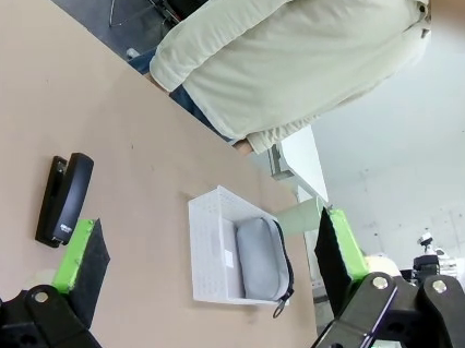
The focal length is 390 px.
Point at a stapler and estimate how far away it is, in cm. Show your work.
Pixel: (64, 196)
Endpoints: (52, 247), (75, 152)
Span in pixels = √((75 − 52)² + (247 − 152)²) = 98 px
True span ≈ 12.2 cm
Distance = focal length × true span / span in pixels = 390 × 12.2 / 98 = 48.6 cm
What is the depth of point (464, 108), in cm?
304.8
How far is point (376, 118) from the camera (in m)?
3.40
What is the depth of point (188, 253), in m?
0.69
